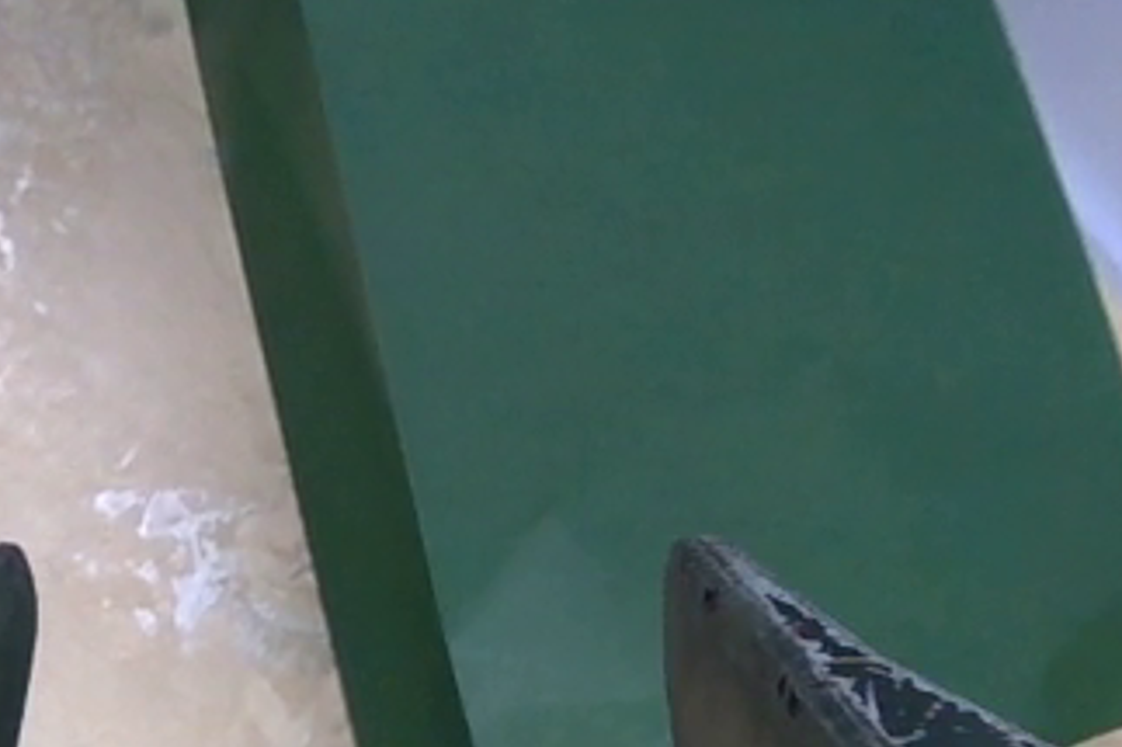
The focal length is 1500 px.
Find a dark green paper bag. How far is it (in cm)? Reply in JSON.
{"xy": [668, 265], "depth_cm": 39.6}
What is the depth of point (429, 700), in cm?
36.7
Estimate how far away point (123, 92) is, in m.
0.443
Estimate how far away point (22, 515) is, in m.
0.392
